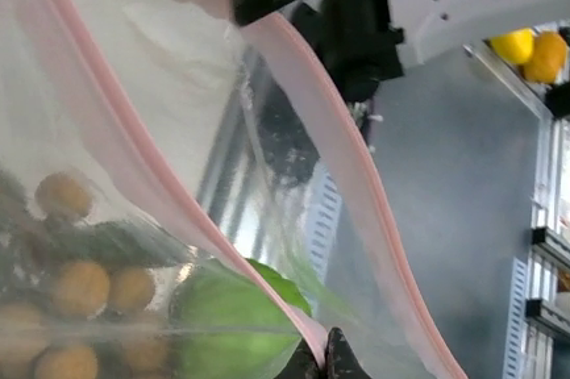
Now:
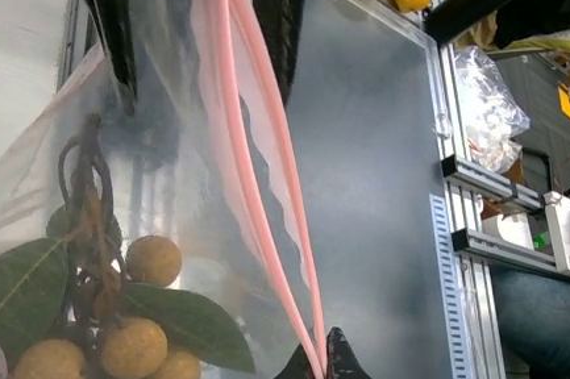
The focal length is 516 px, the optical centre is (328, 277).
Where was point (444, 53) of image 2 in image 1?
[556, 127]
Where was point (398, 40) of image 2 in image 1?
[518, 107]
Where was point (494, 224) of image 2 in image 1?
[567, 300]
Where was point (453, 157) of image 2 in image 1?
[544, 228]
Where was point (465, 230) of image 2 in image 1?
[540, 300]
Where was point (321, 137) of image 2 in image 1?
[431, 184]
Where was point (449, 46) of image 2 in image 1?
[563, 121]
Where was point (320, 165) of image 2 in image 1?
[425, 209]
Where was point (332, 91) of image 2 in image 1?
[450, 143]
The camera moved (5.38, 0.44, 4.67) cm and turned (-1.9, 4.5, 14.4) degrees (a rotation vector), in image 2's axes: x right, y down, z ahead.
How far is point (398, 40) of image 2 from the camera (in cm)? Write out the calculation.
Same point in image 1: (518, 107)
Lens distortion: small
Without the rotation = (518, 107) rotated by (1.9, -4.5, -14.4) degrees = (426, 55)
Parallax in x = 426 - 398 = 28 px
Pixels from centre = 426 - 328 = 98 px
Depth = (focal length * move right - pixels from centre * move ahead) / parallax = (516 * 5.38 - 98 * 4.67) / 28 = (2776.08 - 457.66) / 28 = 2318.42 / 28 = 82.8 cm
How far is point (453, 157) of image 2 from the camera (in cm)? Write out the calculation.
Same point in image 1: (544, 228)
Lens distortion: small
Without the rotation = (544, 228) rotated by (1.9, -4.5, -14.4) degrees = (479, 166)
Parallax in x = 479 - 453 = 26 px
Pixels from centre = 479 - 328 = 151 px
Depth = (focal length * move right - pixels from centre * move ahead) / parallax = (516 * 5.38 - 151 * 4.67) / 26 = (2776.08 - 705.17) / 26 = 2070.91 / 26 = 79.7 cm
